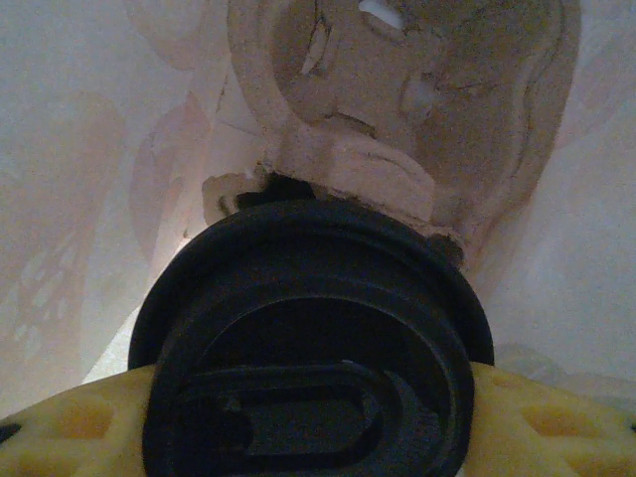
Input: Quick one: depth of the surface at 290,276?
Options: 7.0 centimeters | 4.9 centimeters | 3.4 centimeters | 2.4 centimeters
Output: 7.0 centimeters
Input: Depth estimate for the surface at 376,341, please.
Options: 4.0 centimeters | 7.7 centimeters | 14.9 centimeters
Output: 7.7 centimeters
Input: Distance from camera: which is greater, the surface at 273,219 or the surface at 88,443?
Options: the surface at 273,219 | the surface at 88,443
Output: the surface at 273,219
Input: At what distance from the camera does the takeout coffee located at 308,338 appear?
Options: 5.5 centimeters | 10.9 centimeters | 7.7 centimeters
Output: 7.7 centimeters
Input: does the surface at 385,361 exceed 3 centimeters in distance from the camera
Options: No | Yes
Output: Yes
